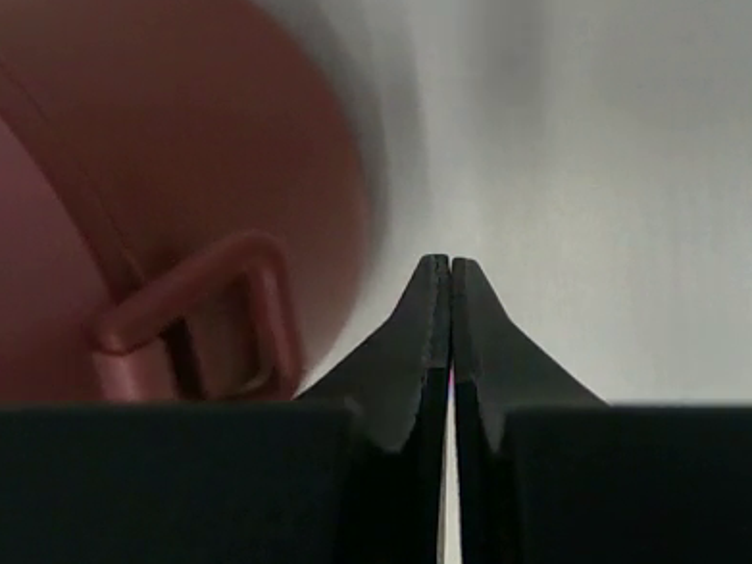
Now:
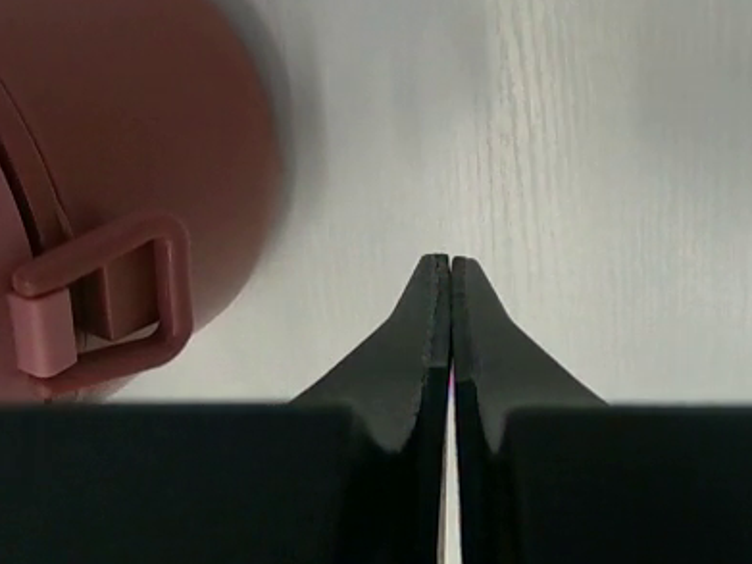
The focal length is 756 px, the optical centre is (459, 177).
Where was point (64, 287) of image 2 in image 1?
moved
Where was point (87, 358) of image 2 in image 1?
moved
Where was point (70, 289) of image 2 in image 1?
moved
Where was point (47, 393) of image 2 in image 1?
out of view
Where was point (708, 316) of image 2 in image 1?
hidden
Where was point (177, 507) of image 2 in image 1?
on the gripper
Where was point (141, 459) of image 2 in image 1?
on the gripper
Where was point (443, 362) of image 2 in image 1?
on the gripper
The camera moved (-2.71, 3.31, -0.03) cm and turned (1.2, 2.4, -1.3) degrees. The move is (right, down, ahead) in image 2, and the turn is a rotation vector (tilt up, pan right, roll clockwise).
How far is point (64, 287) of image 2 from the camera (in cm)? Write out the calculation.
In image 1: it moved, so can't triangulate
Depth ≈ 15.4 cm
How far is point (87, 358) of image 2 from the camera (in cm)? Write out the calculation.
In image 1: it moved, so can't triangulate
Depth ≈ 16.6 cm
